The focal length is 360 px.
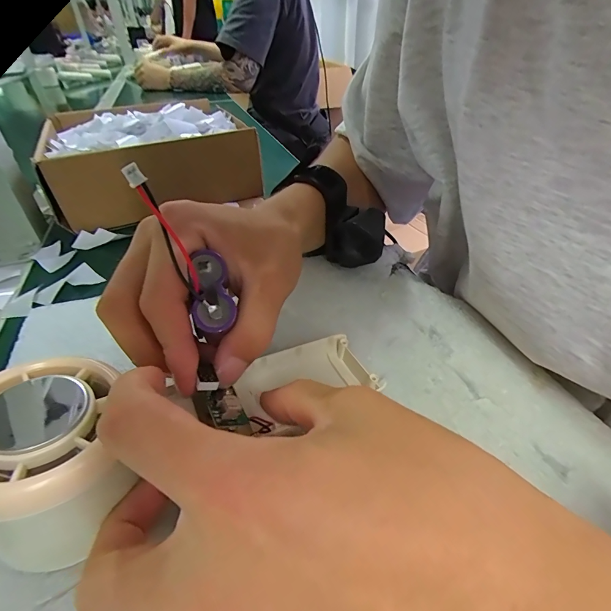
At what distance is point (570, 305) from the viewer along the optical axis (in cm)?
16.6

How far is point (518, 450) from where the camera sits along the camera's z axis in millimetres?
159

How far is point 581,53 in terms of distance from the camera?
0.144m

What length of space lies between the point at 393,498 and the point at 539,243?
0.151 metres

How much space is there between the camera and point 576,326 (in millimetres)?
165

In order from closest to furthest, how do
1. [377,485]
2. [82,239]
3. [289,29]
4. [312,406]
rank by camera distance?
[377,485] → [312,406] → [82,239] → [289,29]

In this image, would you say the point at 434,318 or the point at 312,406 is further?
the point at 434,318

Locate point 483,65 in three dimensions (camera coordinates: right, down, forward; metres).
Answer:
(0.085, -0.114, 0.171)

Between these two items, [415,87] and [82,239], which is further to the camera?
[82,239]

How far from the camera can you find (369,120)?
275 mm

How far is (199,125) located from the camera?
38.1cm

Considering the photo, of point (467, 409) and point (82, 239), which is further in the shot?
point (82, 239)

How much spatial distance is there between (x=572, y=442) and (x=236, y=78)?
3.764ft

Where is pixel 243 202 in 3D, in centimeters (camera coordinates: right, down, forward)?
(-6.8, -11.4, 39.7)

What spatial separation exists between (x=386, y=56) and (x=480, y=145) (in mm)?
110

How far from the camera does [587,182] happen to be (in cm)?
15.7

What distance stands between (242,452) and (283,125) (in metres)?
1.237

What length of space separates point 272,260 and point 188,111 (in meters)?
0.312

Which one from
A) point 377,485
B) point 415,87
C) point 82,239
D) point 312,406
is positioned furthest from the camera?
point 82,239

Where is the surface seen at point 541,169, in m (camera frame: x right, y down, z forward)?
(0.112, -0.065, 0.171)

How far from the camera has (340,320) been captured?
0.233 m

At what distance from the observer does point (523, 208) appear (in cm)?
17.6

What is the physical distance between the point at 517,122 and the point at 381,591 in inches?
7.75
